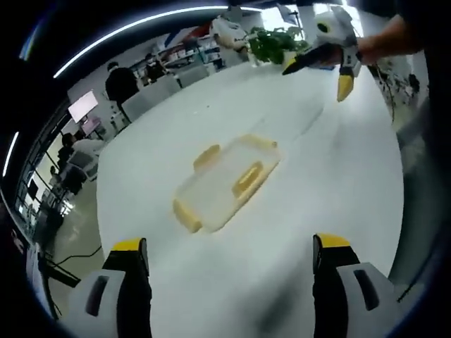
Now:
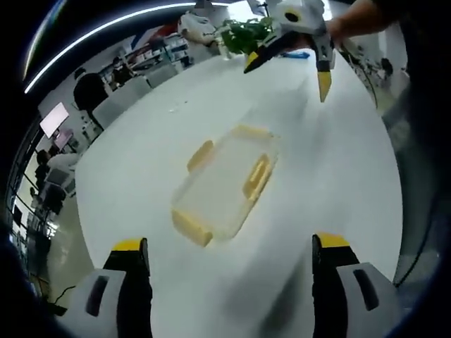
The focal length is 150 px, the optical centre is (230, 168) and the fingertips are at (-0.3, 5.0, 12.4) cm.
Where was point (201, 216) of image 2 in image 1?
[197, 208]
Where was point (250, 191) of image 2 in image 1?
[239, 191]
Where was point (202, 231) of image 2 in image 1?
[193, 220]
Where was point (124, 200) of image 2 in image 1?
[137, 187]
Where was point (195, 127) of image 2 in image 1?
[210, 131]
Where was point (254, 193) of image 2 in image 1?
[243, 194]
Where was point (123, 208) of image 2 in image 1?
[135, 194]
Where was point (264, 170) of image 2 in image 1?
[257, 174]
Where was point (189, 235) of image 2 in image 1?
[184, 222]
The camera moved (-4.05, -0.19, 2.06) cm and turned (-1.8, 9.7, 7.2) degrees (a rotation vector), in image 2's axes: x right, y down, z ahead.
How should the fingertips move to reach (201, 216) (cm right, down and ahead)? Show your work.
Same point in image 1: (197, 208)
Lens distortion: small
With the camera's turn undone = (197, 208) rotated by (1.8, -9.7, -7.2) degrees = (175, 210)
Parallax in x = 175 − 201 = -26 px
Pixels from centre = 175 − 230 = -55 px
Depth = (focal length × move right − pixels from centre × move ahead) ÷ parallax = (150 × (-4.05) − (-55) × 2.06) ÷ (-26) = (-607.5 − (-113.3)) ÷ (-26) = -494.2 ÷ (-26) = 19.0 cm
Right of the camera ≈ -3.8 cm
Down from the camera ≈ 6.4 cm
From the fingertips = (right, down, depth) − fingertips = (-3.8, 6.4, 19.0) − (-0.3, 5.0, 12.4) = (-3.5, 1.4, 6.6) cm
Between the fingers? no
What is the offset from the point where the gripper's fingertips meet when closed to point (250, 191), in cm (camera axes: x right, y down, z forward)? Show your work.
Same point in image 1: (239, 191)
Lens distortion: small
With the camera's turn undone = (239, 191) rotated by (1.8, -9.7, -7.2) degrees = (216, 187)
Parallax in x = 216 − 250 = -34 px
Pixels from centre = 216 − 230 = -14 px
Depth = (focal length × move right − pixels from centre × move ahead) ÷ parallax = (150 × (-4.05) − (-14) × 2.06) ÷ (-34) = (-607.5 − (-28.84)) ÷ (-34) = -578.66 ÷ (-34) = 17.0 cm
Right of the camera = (x − centre x) × depth ÷ focal length = (250 − 230) × 17.0 ÷ 150 = 2.3 cm
Down from the camera = (y − centre y) × depth ÷ focal length = (191 − 168) × 17.0 ÷ 150 = 2.6 cm
From the fingertips = (right, down, depth) − fingertips = (2.3, 2.6, 17.0) − (-0.3, 5.0, 12.4) = (2.6, -2.4, 4.6) cm
Between the fingers? no
